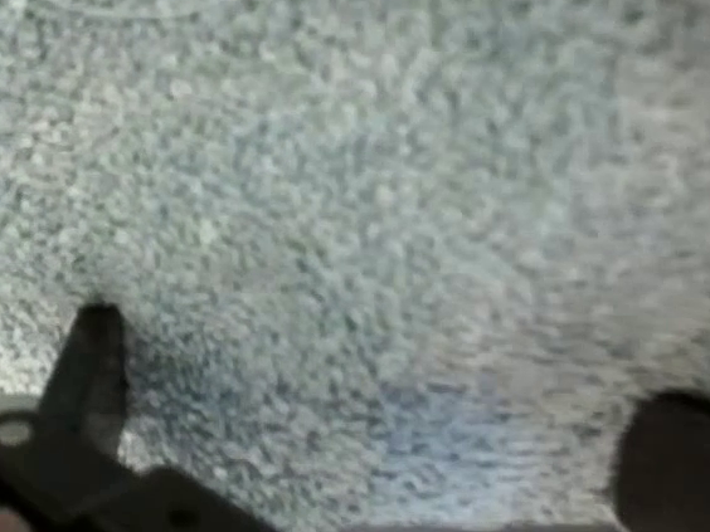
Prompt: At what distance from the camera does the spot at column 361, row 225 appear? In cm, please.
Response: About 12.7 centimetres

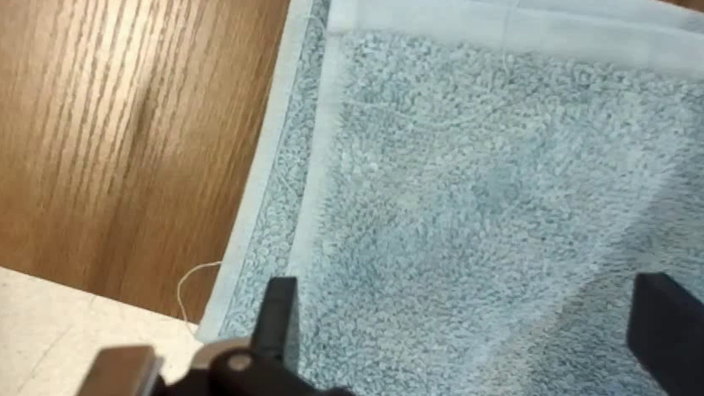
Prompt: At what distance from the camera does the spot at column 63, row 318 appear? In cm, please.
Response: About 98.7 centimetres

